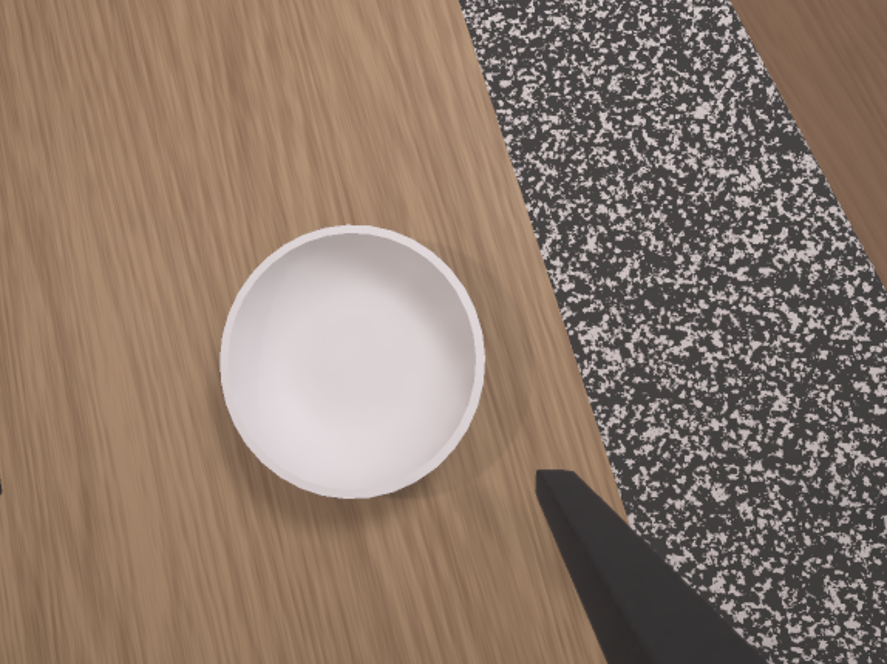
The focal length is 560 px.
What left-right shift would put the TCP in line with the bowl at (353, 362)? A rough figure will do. 10 mm to the right.
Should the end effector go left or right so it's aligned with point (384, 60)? Right.
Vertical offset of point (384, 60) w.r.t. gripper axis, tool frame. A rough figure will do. 105 mm up.
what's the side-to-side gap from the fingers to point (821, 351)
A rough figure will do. 171 mm to the right.
